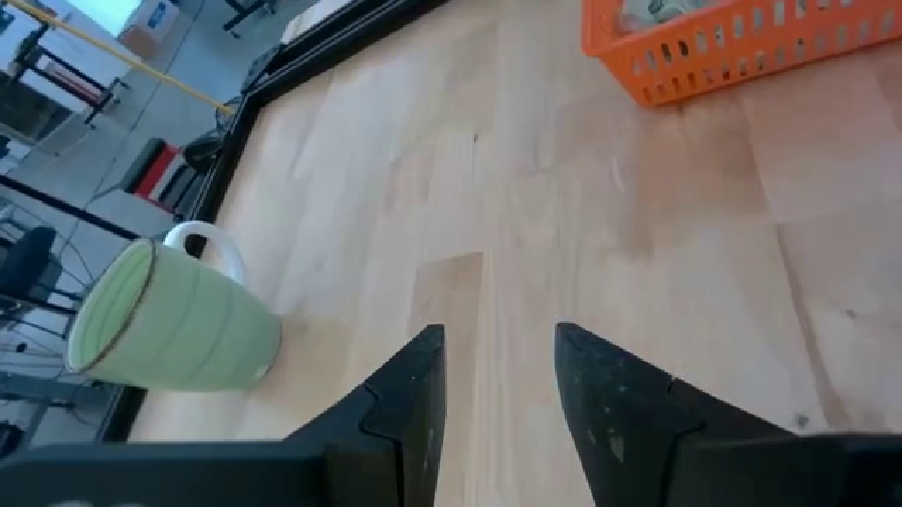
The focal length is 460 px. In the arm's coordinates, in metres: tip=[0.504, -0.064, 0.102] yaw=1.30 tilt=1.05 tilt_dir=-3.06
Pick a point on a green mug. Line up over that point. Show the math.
Green mug: pixel (176, 331)
Where the gripper would land: (612, 432)
Offset right in the image ≈ -0.219 m
Offset up in the image ≈ 0.067 m
Image right, in the arm's axes = (cos(yaw), sin(yaw)) = (cos(1.30), sin(1.30)) = (0.267, 0.964)
Image up, in the arm's axes = (-sin(yaw), cos(yaw)) = (-0.964, 0.267)
Move = offset right · image right + offset up · image up = -0.219 · (0.267, 0.964) + 0.067 · (-0.964, 0.267) = (-0.123, -0.193) m
Goal = tip + move = (0.504, -0.064) + (-0.123, -0.193) = (0.381, -0.257) m
Distance to move = √((-0.123)² + (-0.193)²) = 0.229 m
Lined up to begin with (within 0.02 m)? 0.229 ≥ 0.02, so no
